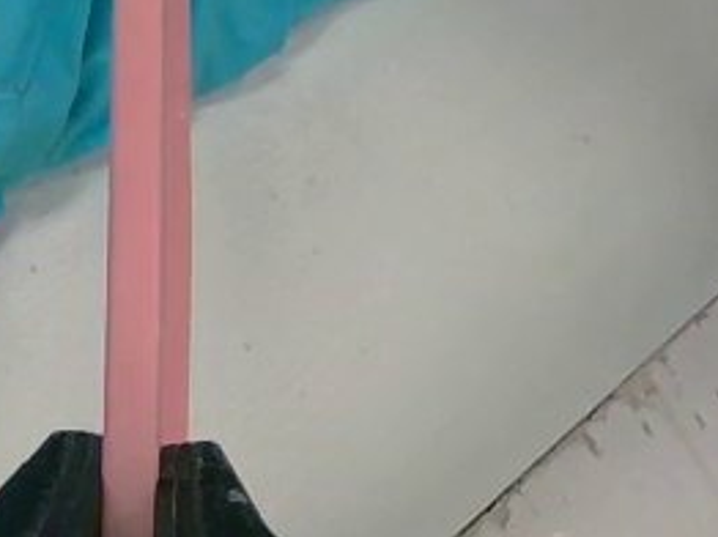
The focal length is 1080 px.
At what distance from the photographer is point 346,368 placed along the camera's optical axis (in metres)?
0.411

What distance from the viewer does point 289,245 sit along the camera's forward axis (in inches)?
16.14

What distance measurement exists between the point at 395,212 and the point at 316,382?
0.079 meters

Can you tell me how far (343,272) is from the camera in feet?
1.379

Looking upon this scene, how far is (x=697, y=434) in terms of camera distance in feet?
1.617

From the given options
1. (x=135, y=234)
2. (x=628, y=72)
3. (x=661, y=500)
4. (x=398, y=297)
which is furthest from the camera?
(x=628, y=72)

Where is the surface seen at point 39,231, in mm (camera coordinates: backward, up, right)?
(-361, 13, -110)

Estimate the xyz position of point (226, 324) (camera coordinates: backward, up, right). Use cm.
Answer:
(-39.0, -2.1, -4.9)

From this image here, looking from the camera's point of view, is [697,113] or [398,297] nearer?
[398,297]

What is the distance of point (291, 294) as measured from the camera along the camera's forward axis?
406 millimetres

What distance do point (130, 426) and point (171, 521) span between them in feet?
0.059

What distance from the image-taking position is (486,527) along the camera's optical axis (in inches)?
16.84

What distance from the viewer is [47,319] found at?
35.6 cm

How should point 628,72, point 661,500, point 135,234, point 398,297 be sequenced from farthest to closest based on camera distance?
point 628,72 → point 661,500 → point 398,297 → point 135,234

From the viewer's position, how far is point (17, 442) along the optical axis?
34.1 centimetres

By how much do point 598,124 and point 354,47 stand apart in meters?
0.125

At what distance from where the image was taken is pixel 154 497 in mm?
117

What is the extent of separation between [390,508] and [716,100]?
26.7cm

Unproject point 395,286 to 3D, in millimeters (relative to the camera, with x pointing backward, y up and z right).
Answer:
(-431, -7, 13)

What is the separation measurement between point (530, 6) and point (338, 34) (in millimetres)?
101

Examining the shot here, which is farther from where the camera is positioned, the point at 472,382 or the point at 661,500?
the point at 661,500

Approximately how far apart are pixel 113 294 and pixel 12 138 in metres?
0.212
